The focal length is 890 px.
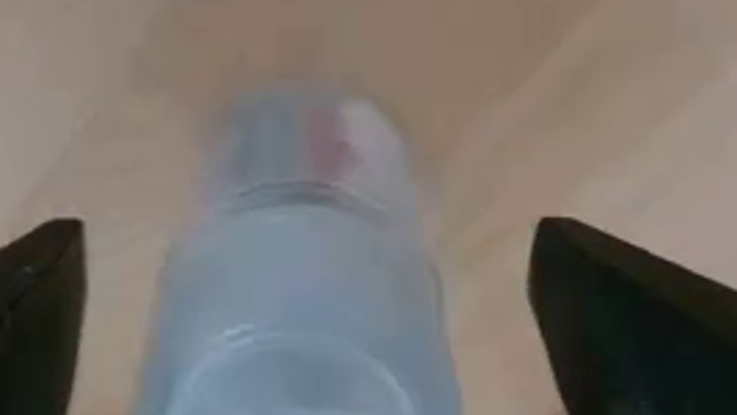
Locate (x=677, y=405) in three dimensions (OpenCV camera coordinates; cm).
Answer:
(2.4, 1.6, 7.9)

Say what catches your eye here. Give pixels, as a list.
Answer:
- clear bottle (298, 325)

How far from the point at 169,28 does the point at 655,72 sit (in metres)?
0.071

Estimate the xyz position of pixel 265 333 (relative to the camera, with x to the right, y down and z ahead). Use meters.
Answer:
(-0.011, 0.013, 0.096)

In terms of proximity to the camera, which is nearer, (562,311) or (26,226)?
(562,311)

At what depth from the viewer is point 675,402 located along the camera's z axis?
80mm

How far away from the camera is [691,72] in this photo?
13.8cm

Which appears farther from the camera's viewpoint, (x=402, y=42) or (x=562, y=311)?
(x=402, y=42)

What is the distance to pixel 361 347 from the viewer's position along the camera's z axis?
3.81 inches

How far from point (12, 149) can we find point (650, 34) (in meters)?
0.096

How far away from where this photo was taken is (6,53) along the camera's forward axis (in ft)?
0.402

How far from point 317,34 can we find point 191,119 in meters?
0.023

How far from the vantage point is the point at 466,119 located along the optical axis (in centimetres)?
13.7

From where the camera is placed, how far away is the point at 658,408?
0.268ft

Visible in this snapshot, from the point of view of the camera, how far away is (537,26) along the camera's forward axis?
0.131 meters

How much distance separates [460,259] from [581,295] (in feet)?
0.179

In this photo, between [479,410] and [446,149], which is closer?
[446,149]

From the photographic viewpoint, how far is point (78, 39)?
12.3cm
